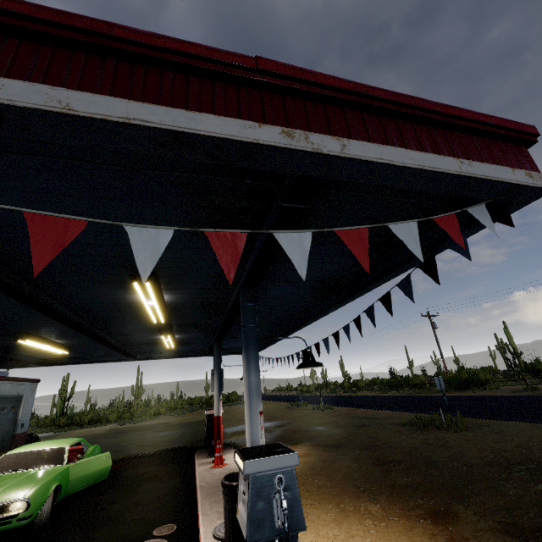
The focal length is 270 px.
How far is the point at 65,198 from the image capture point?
262 centimetres

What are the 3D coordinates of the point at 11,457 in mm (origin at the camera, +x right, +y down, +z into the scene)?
(-6671, 4799, 6965)

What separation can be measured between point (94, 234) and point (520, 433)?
12.4m

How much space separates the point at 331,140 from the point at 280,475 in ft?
11.1

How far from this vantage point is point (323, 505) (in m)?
5.64

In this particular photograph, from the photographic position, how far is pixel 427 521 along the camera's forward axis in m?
4.57

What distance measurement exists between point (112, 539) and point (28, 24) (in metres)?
7.65

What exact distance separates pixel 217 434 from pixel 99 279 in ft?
24.2

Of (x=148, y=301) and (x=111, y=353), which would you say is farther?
(x=111, y=353)

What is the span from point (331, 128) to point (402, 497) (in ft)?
22.9

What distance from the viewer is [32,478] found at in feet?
19.9

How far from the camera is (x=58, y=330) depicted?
24.2 ft

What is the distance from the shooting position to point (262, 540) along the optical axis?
2719 mm

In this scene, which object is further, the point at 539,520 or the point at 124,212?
the point at 539,520

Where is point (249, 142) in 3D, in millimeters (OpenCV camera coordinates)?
(-146, -868, 1833)

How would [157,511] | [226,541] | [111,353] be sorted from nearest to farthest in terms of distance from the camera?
[226,541]
[157,511]
[111,353]

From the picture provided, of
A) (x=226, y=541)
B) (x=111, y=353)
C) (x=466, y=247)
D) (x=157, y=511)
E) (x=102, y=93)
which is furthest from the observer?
(x=111, y=353)

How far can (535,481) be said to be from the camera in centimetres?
526

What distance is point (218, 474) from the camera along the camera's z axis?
7.75m

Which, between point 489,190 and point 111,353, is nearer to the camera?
point 489,190

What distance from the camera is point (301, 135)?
199 cm

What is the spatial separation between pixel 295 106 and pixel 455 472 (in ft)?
27.0

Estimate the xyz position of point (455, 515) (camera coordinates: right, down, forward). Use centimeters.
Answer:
(310, 411, 456)
